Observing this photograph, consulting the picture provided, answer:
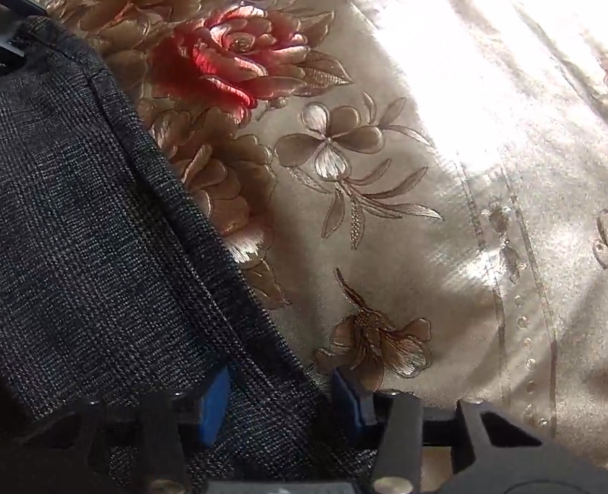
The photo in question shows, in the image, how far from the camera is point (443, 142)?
0.18 meters

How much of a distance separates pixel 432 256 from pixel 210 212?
100 mm

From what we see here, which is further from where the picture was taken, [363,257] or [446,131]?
[446,131]

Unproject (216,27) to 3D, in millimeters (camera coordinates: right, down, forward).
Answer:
(-50, -134, 202)

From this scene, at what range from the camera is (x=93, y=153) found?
6.69 inches

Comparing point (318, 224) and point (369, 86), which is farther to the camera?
point (369, 86)

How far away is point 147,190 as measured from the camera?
0.555 feet

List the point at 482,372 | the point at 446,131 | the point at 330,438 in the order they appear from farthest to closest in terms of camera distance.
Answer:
the point at 446,131 → the point at 482,372 → the point at 330,438

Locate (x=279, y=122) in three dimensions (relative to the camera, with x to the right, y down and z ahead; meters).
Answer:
(-0.011, -0.061, 0.181)

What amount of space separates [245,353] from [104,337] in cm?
5.9

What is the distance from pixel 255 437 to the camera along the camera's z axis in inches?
4.83

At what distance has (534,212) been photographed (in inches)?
6.80

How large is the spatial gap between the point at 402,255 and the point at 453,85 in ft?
0.35

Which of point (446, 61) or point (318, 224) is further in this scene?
point (446, 61)

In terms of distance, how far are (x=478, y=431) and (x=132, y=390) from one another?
0.13 metres

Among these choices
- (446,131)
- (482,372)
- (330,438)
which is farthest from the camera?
(446,131)

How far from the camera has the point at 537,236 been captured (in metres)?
0.17

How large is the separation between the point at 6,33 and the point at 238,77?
0.22 m

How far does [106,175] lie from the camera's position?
6.61 inches

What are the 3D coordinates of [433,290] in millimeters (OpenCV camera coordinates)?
(56, 18, 159)

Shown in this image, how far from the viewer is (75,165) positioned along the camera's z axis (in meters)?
0.16

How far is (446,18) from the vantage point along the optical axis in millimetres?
207

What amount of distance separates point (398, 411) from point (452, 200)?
0.12m
